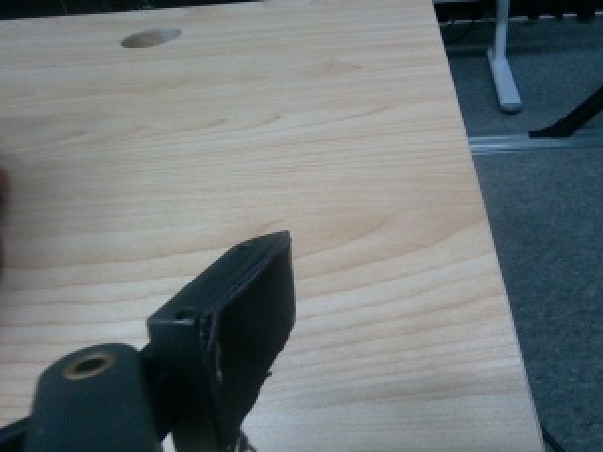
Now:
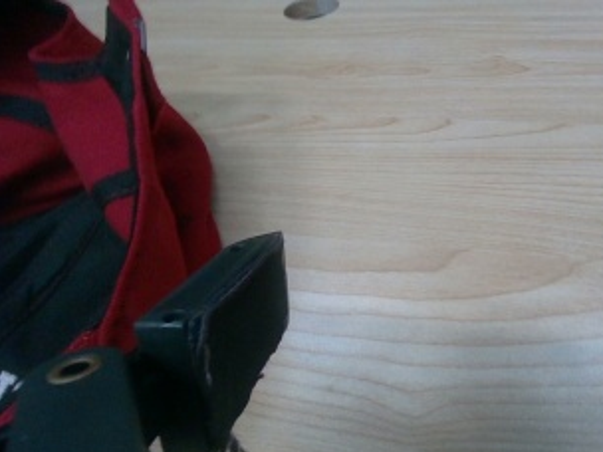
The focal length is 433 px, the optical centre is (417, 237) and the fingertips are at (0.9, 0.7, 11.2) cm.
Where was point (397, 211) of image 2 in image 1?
[213, 196]
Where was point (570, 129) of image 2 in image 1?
[393, 110]
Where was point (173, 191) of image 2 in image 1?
out of view
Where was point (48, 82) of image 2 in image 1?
out of view
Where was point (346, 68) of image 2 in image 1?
[179, 83]
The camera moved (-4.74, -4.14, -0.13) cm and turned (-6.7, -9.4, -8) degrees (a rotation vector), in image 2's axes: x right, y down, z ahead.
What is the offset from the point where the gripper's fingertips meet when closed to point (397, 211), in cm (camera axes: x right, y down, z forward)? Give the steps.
Match in image 1: (213, 196)
Lens distortion: small
Corrected for the turn = (213, 196) rotated by (6.7, 9.4, 8) degrees = (302, 126)
Parallax in x = 302 − 397 = -95 px
Pixels from centre = 302 − 417 = -115 px
Depth = (focal length × move right − pixels from centre × move ahead) ÷ parallax = (433 × (-4.74) − (-115) × (-0.13)) ÷ (-95) = (-2052.42 − 14.95) ÷ (-95) = -2067.37 ÷ (-95) = 21.8 cm
Right of the camera = (x − centre x) × depth ÷ focal length = (397 − 417) × 21.8 ÷ 433 = -1.0 cm
Down from the camera = (y − centre y) × depth ÷ focal length = (211 − 237) × 21.8 ÷ 433 = -1.3 cm
From the fingertips = (right, down, depth) − fingertips = (-1.0, -1.3, 21.8) − (0.9, 0.7, 11.2) = (-1.9, -2.0, 10.6) cm
Is that point where the fingertips would close? no
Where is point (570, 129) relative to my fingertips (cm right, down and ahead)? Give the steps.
Match in image 1: (393, 110)
Lens distortion: small
Corrected for the turn = (393, 110) rotated by (6.7, 9.4, 8) degrees = (487, 54)
Parallax in x = 487 − 570 = -83 px
Pixels from centre = 487 − 417 = 70 px
Depth = (focal length × move right − pixels from centre × move ahead) ÷ parallax = (433 × (-4.74) − 70 × (-0.13)) ÷ (-83) = (-2052.42 − (-9.1)) ÷ (-83) = -2043.32 ÷ (-83) = 24.6 cm
Right of the camera = (x − centre x) × depth ÷ focal length = (570 − 417) × 24.6 ÷ 433 = 8.7 cm
Down from the camera = (y − centre y) × depth ÷ focal length = (129 − 237) × 24.6 ÷ 433 = -6.1 cm
From the fingertips = (right, down, depth) − fingertips = (8.7, -6.1, 24.6) − (0.9, 0.7, 11.2) = (7.8, -6.8, 13.4) cm
Is that point where the fingertips would close? no
